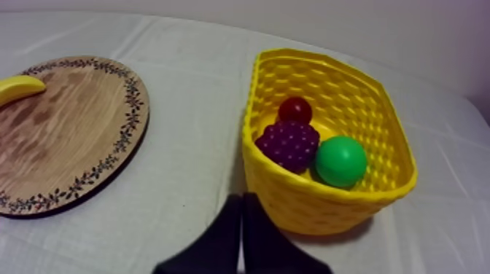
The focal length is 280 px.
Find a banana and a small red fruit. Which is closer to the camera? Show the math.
Banana: at (21, 86), depth ~ 32.5 cm
Small red fruit: at (294, 108), depth ~ 37.9 cm
Comparison: 32.5 < 37.9
Closer to the camera: banana
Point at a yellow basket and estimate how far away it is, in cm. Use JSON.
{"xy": [312, 208], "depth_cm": 23.6}
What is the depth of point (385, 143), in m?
0.321
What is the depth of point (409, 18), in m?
0.568
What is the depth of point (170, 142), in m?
0.350
